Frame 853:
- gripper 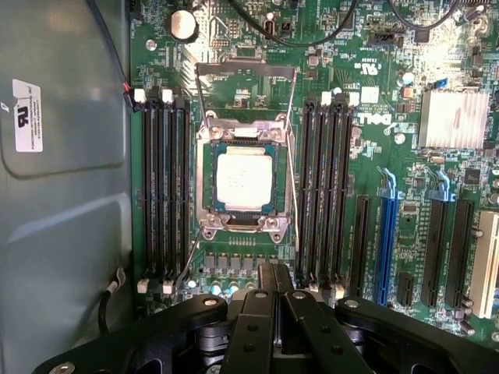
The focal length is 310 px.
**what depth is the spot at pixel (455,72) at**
~23.2 centimetres

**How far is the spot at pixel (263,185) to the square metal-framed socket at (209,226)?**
~5.5 centimetres

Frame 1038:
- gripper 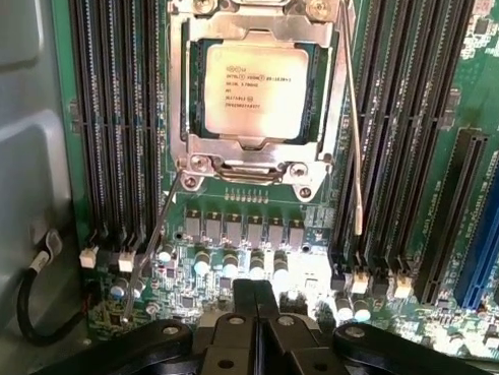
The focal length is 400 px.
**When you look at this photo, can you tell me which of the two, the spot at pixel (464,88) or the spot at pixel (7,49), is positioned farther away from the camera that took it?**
the spot at pixel (464,88)

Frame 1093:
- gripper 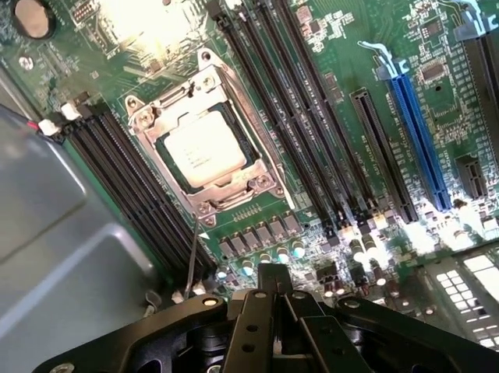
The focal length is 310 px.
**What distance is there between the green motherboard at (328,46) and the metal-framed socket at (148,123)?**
~11.4 centimetres

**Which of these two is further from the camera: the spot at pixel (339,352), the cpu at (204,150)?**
the cpu at (204,150)

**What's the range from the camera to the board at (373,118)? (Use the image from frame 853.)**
~23.8 centimetres

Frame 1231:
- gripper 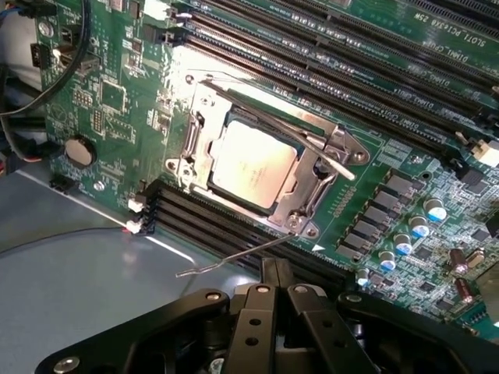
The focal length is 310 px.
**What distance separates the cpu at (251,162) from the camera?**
~16.1 centimetres

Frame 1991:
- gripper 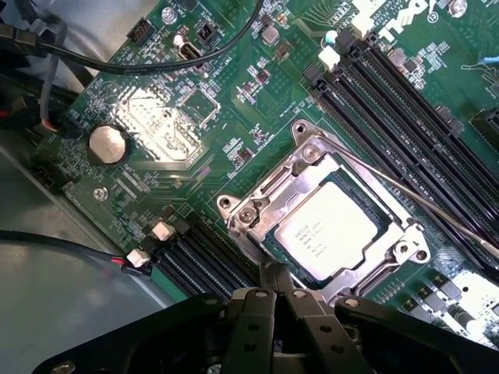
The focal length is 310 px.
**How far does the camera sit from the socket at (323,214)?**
~15.5 centimetres

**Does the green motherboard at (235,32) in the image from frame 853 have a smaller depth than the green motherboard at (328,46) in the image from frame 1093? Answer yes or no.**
no

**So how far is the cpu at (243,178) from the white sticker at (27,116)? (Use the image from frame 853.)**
~14.2 centimetres

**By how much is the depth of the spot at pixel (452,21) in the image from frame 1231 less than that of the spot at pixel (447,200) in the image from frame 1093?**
7.1 centimetres

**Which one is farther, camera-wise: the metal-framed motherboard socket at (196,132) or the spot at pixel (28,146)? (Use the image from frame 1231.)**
the spot at pixel (28,146)

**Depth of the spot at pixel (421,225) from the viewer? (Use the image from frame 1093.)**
~20.3 centimetres

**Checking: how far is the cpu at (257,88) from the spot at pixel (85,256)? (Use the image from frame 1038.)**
~11.8 centimetres

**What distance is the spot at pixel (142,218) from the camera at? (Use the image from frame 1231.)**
~20.4 centimetres

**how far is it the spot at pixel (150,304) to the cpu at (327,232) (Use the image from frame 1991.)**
~10.4 centimetres

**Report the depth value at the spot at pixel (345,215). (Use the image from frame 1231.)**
~16.9 centimetres

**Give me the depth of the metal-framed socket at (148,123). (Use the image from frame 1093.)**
~19.0 centimetres

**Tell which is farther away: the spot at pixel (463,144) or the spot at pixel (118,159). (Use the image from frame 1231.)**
the spot at pixel (118,159)

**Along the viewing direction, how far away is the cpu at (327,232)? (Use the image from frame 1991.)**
~15.6 centimetres

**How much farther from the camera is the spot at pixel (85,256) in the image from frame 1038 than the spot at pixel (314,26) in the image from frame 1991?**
4.6 centimetres

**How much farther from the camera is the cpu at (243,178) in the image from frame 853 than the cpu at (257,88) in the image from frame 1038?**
6.9 centimetres

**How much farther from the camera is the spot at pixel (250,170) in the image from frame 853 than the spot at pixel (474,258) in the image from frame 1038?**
3.8 centimetres

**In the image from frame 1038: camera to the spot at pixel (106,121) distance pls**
~18.5 centimetres

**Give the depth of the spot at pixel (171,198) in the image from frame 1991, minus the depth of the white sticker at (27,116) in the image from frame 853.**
3.4 centimetres

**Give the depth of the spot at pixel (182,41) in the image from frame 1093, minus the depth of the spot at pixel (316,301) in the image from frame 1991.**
6.9 centimetres

